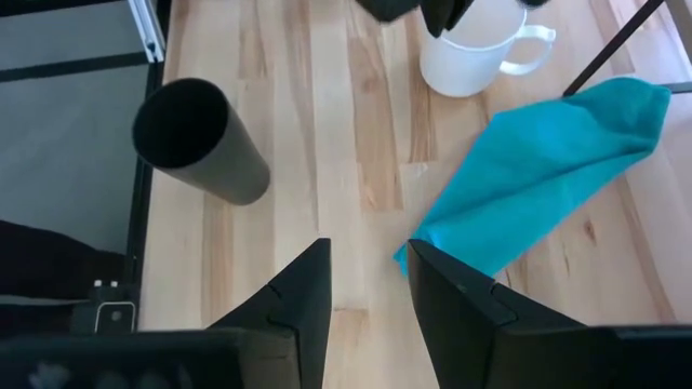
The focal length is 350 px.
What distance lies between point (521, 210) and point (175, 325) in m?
0.350

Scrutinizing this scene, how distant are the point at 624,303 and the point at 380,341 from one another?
0.731ft

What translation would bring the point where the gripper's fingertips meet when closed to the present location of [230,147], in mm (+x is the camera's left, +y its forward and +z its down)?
(97, 159, -54)

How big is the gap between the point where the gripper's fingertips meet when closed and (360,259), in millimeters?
244

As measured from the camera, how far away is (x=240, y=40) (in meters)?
0.441

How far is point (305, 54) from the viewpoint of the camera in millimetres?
426

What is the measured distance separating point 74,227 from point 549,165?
4.979 ft

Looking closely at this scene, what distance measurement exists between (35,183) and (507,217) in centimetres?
167.4

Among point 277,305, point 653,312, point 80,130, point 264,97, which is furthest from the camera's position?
point 80,130

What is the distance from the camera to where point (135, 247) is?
373mm

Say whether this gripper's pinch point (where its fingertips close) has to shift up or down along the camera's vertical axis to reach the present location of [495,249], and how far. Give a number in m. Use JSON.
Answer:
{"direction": "down", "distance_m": 0.031}

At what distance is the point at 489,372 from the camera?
63 mm

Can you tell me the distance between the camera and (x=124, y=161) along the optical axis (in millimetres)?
1330

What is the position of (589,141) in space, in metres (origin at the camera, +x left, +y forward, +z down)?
(-0.241, 0.343, -0.052)

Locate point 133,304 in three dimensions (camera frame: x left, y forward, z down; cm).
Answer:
(20.6, 34.2, 10.7)

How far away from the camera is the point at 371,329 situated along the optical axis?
32.9 centimetres

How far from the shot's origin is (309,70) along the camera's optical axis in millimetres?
418

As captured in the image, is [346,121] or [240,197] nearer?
[240,197]

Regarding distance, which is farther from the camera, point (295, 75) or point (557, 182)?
point (295, 75)

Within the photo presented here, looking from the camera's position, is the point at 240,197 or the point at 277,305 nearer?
the point at 277,305

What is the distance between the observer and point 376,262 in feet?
1.137

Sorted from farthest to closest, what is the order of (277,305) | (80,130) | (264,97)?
1. (80,130)
2. (264,97)
3. (277,305)

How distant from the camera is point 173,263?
1.196 feet

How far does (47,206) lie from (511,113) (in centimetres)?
160.7

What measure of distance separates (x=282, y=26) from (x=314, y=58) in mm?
67

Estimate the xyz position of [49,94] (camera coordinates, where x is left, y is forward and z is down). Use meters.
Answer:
(1.216, 1.441, -0.411)

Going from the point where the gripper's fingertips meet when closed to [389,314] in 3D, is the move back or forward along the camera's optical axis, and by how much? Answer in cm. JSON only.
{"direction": "forward", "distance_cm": 22.2}
